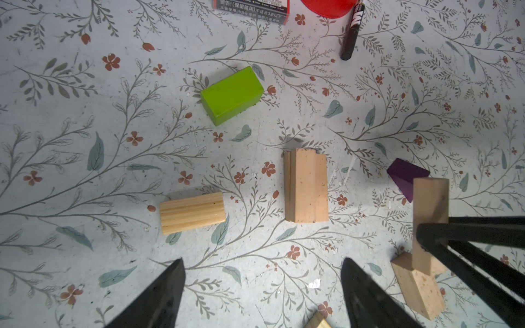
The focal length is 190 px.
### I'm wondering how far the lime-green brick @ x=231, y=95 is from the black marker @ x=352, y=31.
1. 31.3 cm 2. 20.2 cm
2

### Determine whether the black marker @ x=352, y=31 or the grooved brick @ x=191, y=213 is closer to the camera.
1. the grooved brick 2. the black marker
1

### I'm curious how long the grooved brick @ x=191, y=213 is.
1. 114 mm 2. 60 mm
2

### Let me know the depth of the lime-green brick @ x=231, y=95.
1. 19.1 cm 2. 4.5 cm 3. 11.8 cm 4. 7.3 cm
1

